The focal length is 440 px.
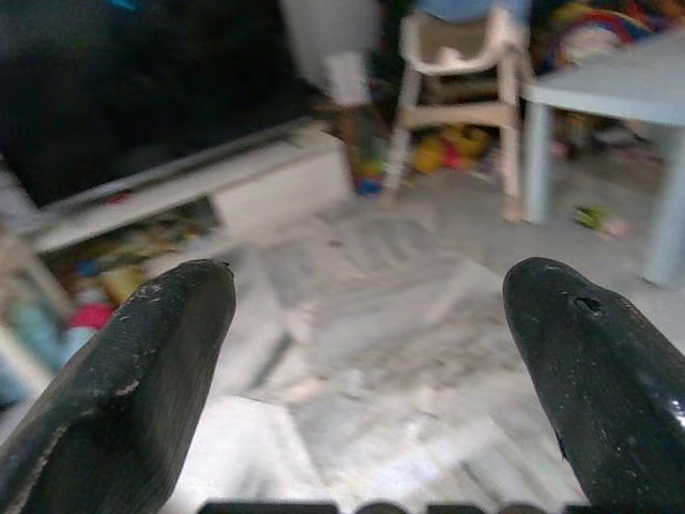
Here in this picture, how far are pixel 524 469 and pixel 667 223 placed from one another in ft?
2.227

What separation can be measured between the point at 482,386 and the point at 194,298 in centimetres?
102.5

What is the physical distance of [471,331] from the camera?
114.2cm

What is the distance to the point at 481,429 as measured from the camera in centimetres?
91.5

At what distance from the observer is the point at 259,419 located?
3.438 feet

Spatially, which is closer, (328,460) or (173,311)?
(173,311)

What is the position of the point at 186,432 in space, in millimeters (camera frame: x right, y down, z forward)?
(-28, 31, 76)

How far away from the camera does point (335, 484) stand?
883mm

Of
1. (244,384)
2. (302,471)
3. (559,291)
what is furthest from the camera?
(244,384)

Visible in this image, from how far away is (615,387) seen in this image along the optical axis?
6.4 centimetres

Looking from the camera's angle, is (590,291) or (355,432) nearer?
(590,291)

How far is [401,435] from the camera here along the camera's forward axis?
94.1 cm

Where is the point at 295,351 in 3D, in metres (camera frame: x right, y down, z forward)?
(-0.137, 0.265, 1.208)

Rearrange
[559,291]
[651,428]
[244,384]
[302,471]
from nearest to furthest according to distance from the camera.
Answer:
[651,428] < [559,291] < [302,471] < [244,384]

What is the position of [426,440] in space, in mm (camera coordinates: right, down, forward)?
(171, 390, 919)

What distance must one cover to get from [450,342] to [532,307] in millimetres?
1082

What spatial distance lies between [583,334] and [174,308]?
0.222 ft

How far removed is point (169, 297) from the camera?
0.240ft

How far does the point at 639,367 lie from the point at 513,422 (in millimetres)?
968

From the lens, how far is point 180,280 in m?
0.079

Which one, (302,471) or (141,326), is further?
(302,471)

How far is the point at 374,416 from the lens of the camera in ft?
3.257

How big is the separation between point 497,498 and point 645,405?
2.937ft
